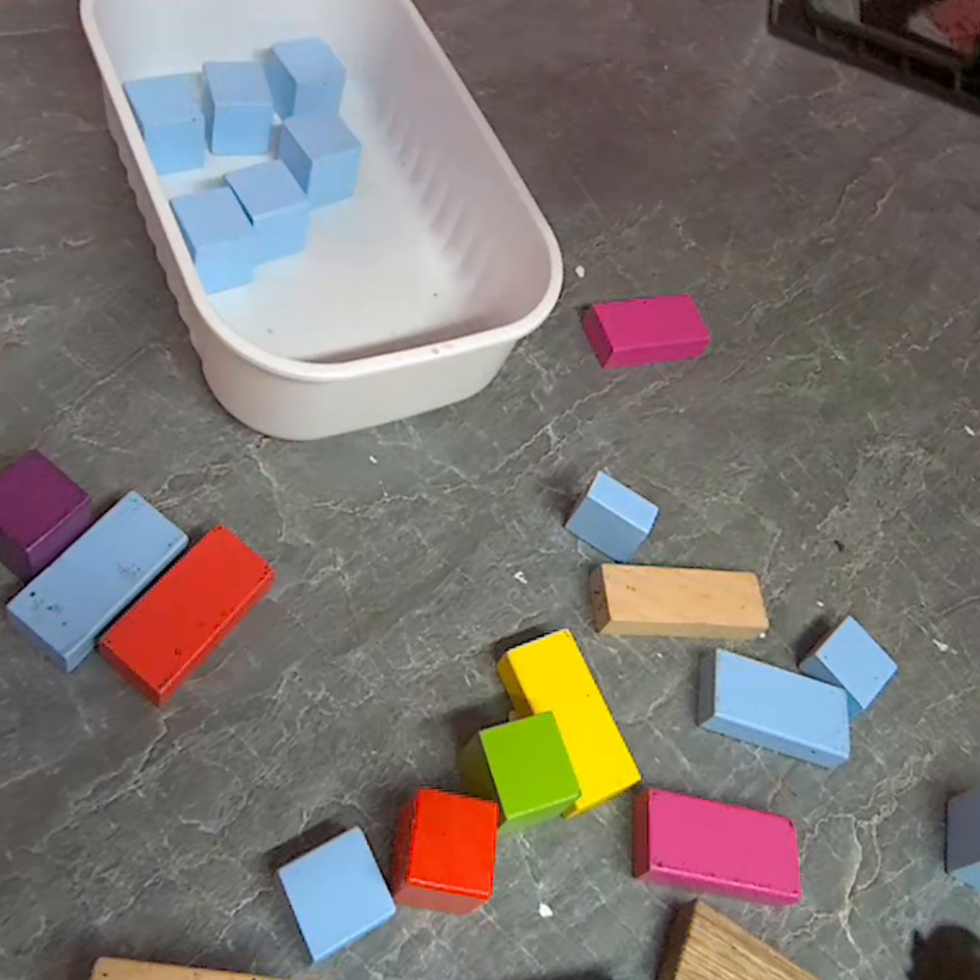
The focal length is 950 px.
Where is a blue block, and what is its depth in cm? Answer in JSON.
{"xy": [65, 606], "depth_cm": 33.4}
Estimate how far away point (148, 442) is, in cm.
39.3
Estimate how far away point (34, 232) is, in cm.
43.2
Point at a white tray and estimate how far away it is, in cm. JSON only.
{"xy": [430, 284], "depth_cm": 47.5}
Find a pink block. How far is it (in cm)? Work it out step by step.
Pixel: (702, 847)
Endpoints: (634, 833), (797, 862)
Span in pixels = sqrt((797 - 634)^2 + (862 - 833)^2) = 166 px
Actual span: about 6.5 cm
Depth = focal length * actual span / span in pixels = 950 * 6.5 / 166 = 37.2 cm
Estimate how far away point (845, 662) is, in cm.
40.8
